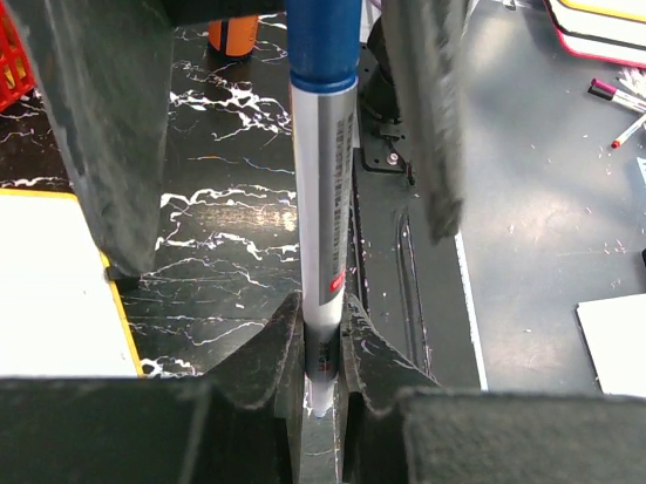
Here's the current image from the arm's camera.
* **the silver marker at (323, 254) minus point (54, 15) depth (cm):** 2.4
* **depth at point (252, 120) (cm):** 54.3
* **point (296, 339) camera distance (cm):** 11.7
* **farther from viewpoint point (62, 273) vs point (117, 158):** point (62, 273)
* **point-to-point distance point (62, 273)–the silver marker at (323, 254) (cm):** 35.5
